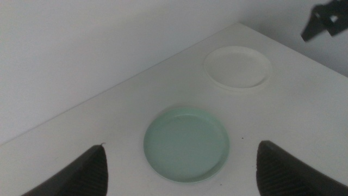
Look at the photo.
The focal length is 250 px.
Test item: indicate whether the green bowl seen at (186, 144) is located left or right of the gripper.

Right.

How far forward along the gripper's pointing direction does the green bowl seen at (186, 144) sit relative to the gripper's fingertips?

Approximately 37.2 centimetres.

